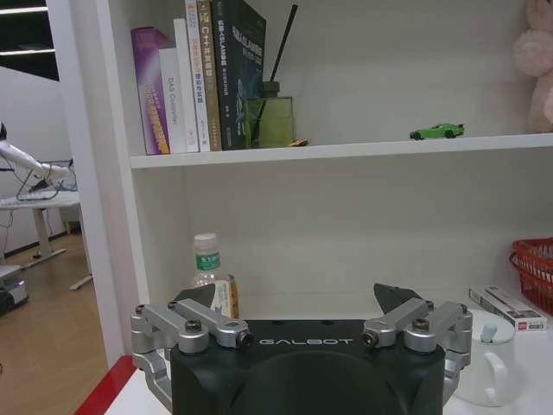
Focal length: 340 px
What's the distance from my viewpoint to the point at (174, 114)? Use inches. 22.4 in
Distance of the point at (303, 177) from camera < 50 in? Yes
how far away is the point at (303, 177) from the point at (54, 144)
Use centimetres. 484.4 cm
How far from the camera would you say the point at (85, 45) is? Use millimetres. 739 mm
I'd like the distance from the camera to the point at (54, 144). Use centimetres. 445.9 cm
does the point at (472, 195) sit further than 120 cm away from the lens No
